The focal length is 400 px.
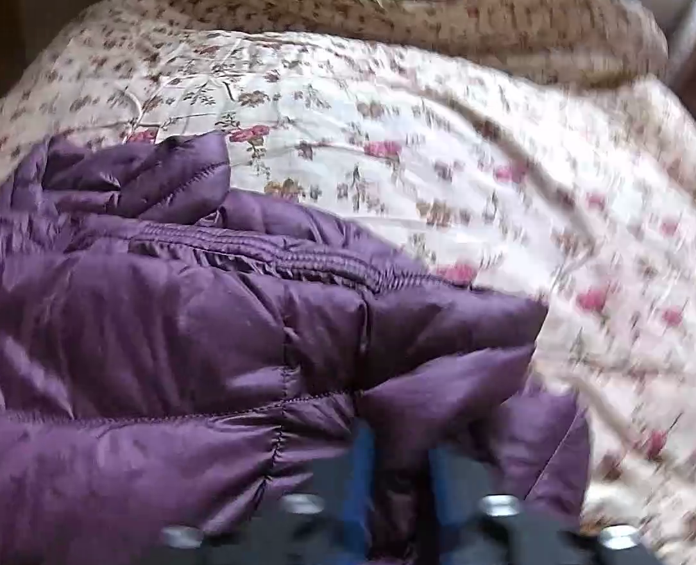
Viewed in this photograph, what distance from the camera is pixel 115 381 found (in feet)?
0.388

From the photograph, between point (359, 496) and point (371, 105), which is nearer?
point (359, 496)

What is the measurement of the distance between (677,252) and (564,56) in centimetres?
67.0

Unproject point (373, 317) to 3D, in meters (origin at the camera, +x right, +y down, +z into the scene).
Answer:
(0.008, 0.012, 0.132)

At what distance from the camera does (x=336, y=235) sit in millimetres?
176

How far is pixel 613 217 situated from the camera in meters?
0.294

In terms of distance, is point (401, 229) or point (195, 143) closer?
point (195, 143)

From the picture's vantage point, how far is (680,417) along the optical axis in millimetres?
193

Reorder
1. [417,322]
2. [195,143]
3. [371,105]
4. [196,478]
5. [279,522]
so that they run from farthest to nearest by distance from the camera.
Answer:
[371,105] > [195,143] > [417,322] > [196,478] > [279,522]

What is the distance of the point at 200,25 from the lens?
708 mm

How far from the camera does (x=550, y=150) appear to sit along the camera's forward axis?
0.324m

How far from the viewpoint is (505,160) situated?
1.011 ft

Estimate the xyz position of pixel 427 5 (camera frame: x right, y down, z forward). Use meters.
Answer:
(0.139, -0.578, 0.653)

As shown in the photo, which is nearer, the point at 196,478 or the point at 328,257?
the point at 196,478

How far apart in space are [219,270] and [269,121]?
0.206 meters

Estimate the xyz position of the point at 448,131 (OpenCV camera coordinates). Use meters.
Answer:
(0.083, -0.134, 0.319)

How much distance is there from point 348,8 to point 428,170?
0.642m

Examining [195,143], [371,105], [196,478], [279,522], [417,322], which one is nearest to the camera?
[279,522]

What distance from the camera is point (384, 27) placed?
0.709 metres

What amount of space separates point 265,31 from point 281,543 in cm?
95.4

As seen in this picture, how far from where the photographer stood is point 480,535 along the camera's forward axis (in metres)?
0.062

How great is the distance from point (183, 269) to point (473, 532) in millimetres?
127

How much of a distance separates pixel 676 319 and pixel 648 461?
13.5 cm
